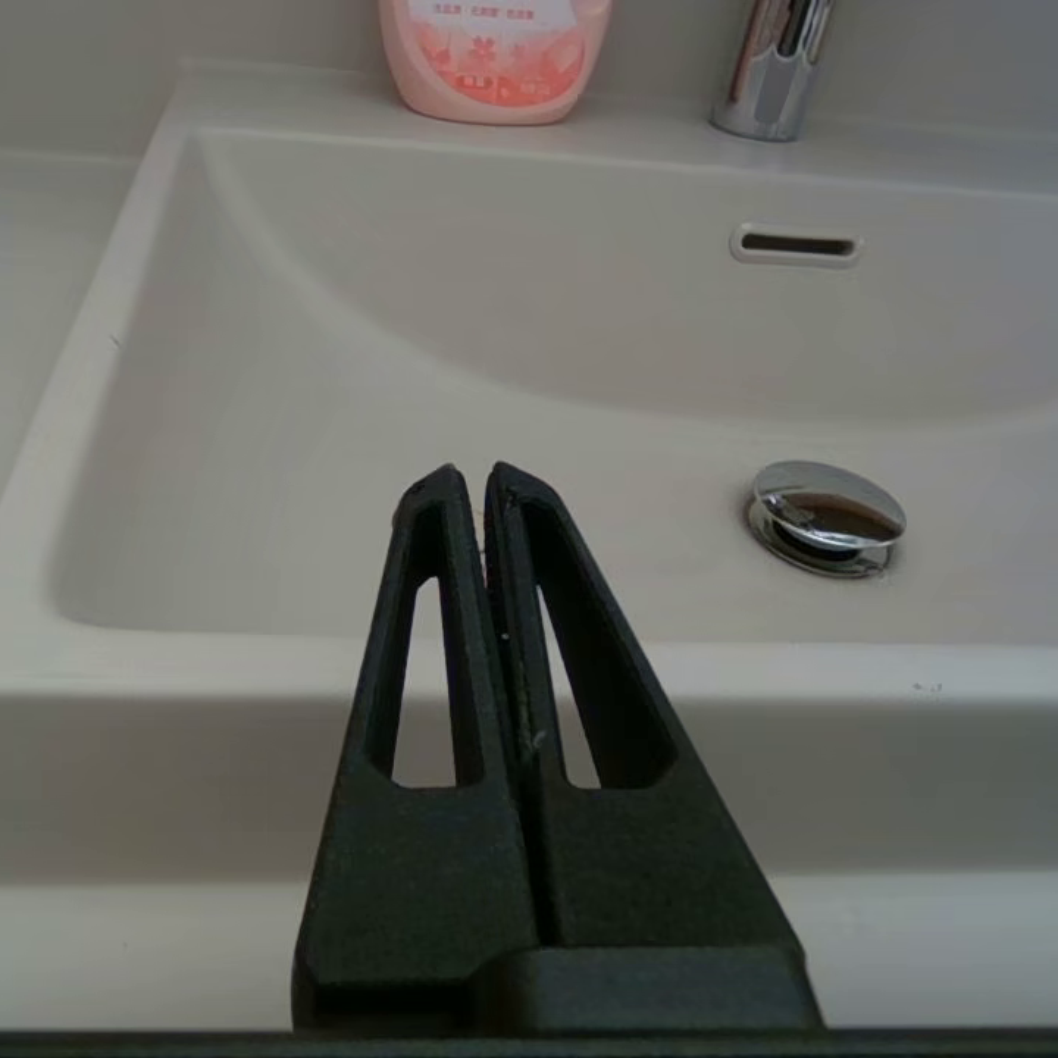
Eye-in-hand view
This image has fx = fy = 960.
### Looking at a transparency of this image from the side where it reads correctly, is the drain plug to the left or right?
Right.

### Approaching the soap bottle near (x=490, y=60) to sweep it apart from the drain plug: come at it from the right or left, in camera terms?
Right.

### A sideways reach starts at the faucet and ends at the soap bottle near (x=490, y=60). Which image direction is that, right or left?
Left.

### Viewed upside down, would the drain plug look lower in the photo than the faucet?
No.

